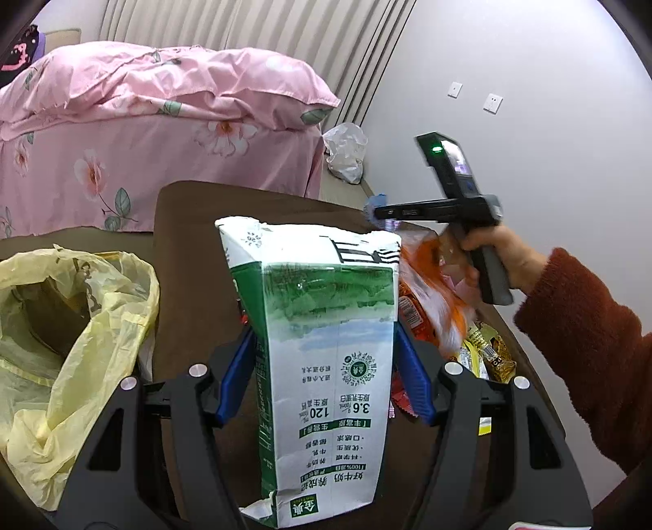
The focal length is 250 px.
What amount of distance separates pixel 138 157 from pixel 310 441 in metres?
0.504

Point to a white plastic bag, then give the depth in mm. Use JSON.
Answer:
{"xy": [346, 155], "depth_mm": 1700}

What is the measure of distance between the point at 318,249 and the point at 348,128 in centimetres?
190.4

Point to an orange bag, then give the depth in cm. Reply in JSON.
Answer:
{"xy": [432, 285], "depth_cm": 25.0}

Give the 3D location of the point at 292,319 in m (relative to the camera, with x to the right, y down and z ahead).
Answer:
(-0.011, 0.020, 0.085)

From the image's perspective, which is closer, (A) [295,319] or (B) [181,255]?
(A) [295,319]

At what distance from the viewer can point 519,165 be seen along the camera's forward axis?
666mm

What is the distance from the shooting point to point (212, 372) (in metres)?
0.072

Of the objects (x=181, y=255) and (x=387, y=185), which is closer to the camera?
(x=181, y=255)

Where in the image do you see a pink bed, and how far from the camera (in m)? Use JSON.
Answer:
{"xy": [163, 122], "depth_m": 0.319}

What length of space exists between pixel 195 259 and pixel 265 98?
0.286m

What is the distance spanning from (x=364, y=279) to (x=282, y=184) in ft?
1.308

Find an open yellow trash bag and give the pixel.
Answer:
[73, 326]

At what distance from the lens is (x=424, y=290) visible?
9.17 inches

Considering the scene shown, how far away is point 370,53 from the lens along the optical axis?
1535 millimetres

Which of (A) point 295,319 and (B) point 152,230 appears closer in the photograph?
(A) point 295,319

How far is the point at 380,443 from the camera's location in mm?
83

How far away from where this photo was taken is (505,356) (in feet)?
0.833

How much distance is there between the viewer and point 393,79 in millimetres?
1525

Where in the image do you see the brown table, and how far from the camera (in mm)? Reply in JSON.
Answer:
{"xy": [191, 228], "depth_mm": 245}

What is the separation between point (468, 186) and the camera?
0.232 m

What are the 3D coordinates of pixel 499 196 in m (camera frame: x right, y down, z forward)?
(0.679, -0.245, 0.769)
